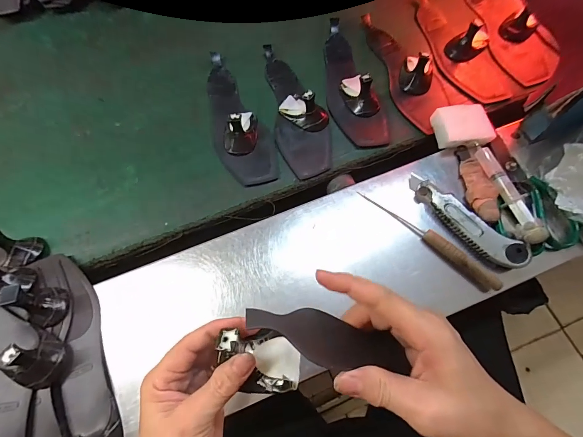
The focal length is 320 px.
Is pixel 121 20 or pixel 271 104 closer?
pixel 271 104

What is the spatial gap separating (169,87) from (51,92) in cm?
19.3

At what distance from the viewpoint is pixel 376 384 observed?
0.208 meters

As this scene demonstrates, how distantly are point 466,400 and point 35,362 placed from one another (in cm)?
39.8

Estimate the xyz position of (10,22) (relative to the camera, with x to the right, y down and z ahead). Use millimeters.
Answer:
(-532, -372, 609)

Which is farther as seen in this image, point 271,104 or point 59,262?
point 271,104

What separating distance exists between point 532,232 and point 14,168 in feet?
2.347

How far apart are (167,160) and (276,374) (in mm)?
368

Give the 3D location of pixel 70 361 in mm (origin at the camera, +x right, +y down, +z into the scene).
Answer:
(-250, 162, 364)

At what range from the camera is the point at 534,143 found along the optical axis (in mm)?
468

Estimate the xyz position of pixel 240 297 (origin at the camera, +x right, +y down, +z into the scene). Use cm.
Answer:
(-6.1, 9.5, 38.6)

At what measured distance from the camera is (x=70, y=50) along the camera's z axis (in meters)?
0.576

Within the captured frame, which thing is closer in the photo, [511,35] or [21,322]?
[21,322]

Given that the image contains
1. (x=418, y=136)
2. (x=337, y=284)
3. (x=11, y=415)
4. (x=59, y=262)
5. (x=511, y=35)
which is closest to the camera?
(x=337, y=284)

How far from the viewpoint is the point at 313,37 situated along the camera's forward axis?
1.894 ft

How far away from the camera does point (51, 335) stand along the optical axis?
1.196 feet

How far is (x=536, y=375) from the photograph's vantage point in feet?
3.679

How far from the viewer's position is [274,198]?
46.3 cm

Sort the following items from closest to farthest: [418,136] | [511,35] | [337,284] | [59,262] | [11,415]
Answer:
[337,284], [11,415], [59,262], [418,136], [511,35]

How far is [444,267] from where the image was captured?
1.306 feet

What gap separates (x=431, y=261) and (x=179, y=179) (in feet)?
1.191

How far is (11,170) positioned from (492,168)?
2.247 feet

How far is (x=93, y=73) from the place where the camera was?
0.555m
